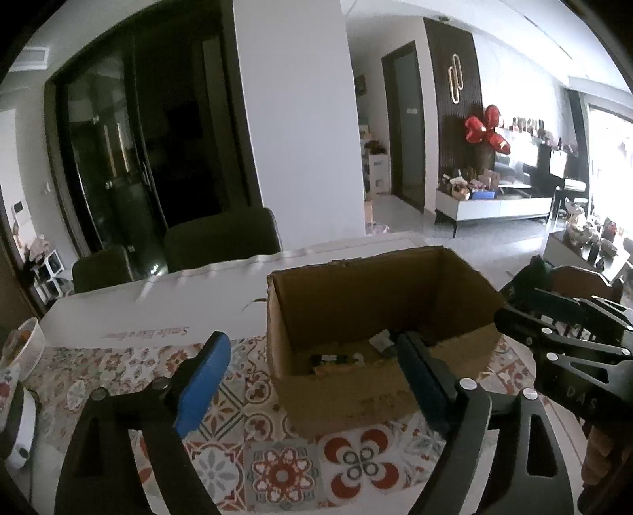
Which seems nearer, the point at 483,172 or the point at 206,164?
the point at 206,164

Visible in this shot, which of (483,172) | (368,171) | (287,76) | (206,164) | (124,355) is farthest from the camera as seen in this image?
(368,171)

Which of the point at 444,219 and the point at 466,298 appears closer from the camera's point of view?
the point at 466,298

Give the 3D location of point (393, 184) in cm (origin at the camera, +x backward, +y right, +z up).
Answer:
(-333.3, 118.9, 126.2)

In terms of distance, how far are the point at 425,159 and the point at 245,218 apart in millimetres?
2396

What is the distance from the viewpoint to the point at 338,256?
0.60 metres

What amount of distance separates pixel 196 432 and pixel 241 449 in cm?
7.2

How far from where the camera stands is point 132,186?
120.5 cm

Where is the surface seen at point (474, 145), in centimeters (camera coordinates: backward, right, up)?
(-189.6, 169.1, 130.2)

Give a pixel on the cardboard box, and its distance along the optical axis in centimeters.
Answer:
(380, 317), 33.8 centimeters

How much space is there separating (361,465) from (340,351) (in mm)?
172

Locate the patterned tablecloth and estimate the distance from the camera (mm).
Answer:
(281, 472), 207 mm

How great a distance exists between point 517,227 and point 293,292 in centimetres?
315.8

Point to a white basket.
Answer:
(24, 349)

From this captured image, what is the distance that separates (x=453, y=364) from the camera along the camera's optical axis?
0.611ft

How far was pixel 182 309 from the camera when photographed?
487 millimetres

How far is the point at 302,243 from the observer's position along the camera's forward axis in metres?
1.50

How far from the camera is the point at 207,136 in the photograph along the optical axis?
47.80 inches

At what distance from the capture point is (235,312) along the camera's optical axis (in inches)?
18.22

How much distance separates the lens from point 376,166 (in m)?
3.24
